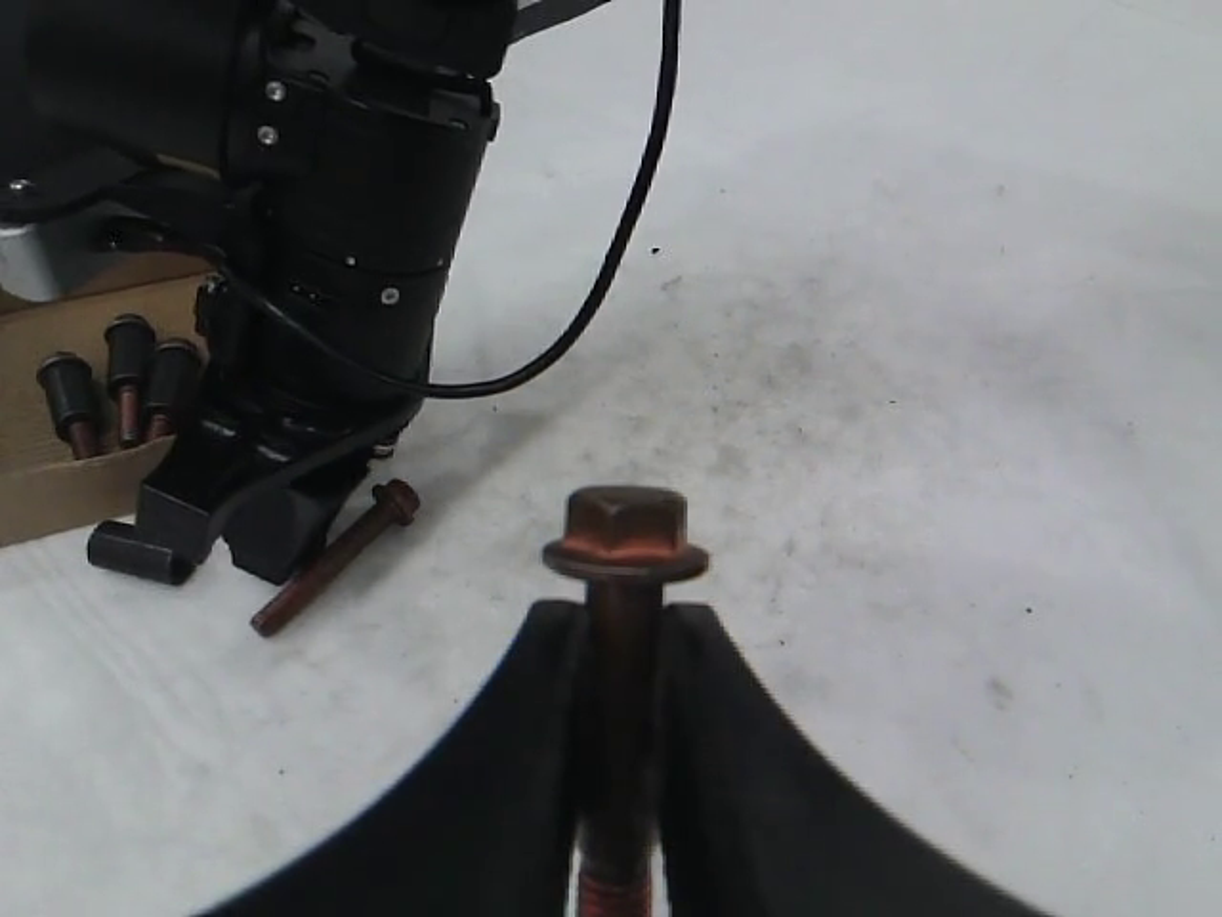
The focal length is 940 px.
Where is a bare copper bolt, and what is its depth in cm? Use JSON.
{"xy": [396, 505], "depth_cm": 36.1}
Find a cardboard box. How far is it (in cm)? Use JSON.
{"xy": [52, 495], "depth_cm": 35.3}
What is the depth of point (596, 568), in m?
0.10
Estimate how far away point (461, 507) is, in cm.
37.8
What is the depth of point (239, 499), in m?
0.28
